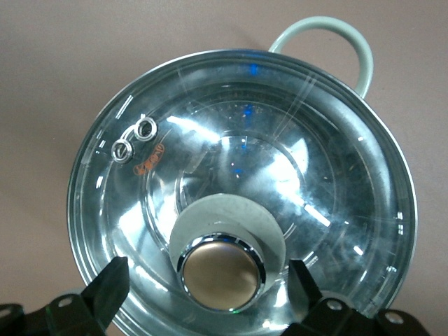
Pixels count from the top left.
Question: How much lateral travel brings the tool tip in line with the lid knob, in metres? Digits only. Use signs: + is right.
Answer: 0.008

